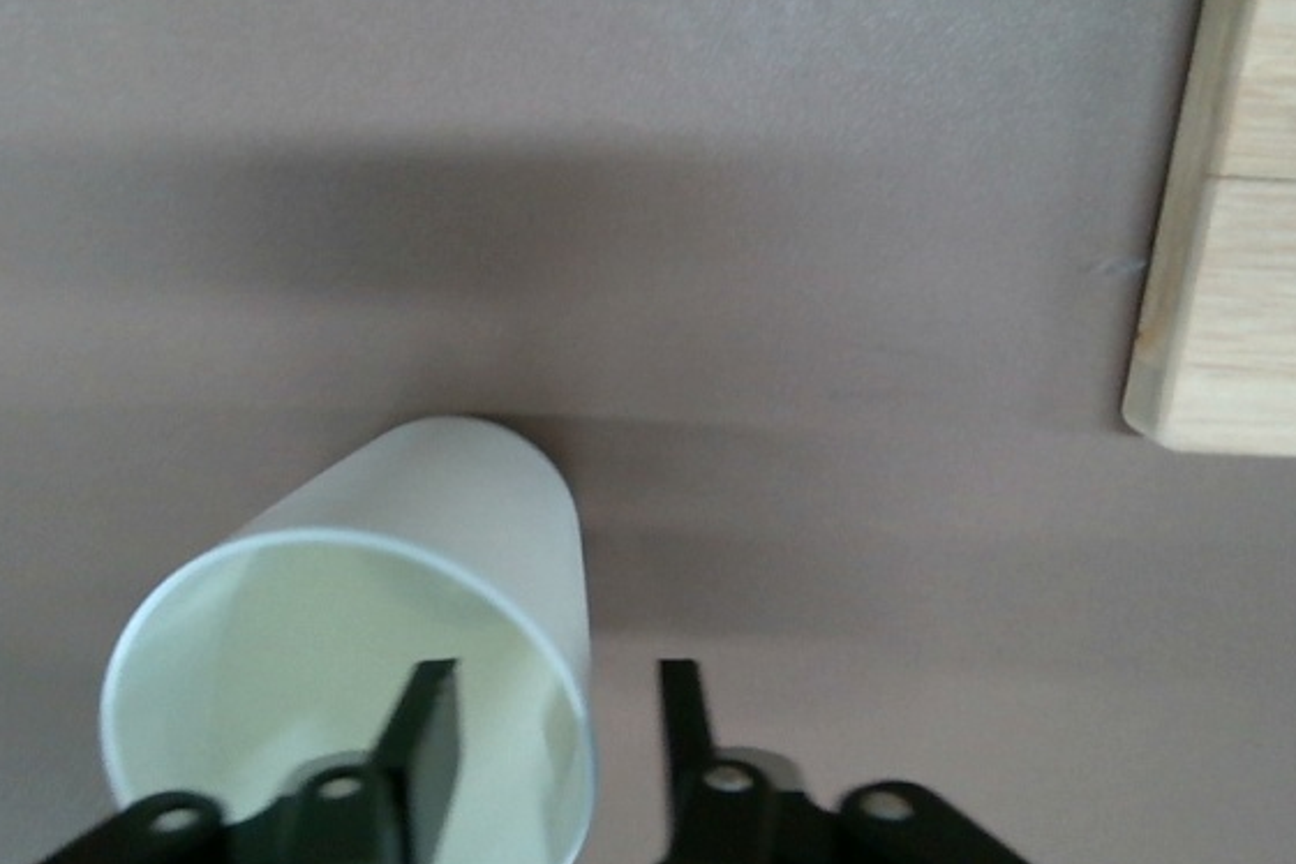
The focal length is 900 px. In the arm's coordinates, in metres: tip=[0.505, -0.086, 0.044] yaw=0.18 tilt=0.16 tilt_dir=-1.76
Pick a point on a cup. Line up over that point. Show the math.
Cup: at (264, 664)
Going straight down, the gripper lands at: (556, 705)
Offset right in the image ≈ -0.056 m
Offset up in the image ≈ 0.005 m
Image right, in the arm's axes = (cos(yaw), sin(yaw)) = (cos(0.18), sin(0.18)) = (0.984, 0.179)
Image up, in the arm's axes = (-sin(yaw), cos(yaw)) = (-0.179, 0.984)
Move = offset right * image right + offset up * image up = -0.056 * (0.984, 0.179) + 0.005 * (-0.179, 0.984) = (-0.056, -0.005) m
Goal = tip + move = (0.505, -0.086) + (-0.056, -0.005) = (0.449, -0.091) m
Length of the move = sqrt((-0.056)^2 + (-0.005)^2) = 0.056 m
Lined up already (within 0.02 m)? 0.056 >= 0.02, so no
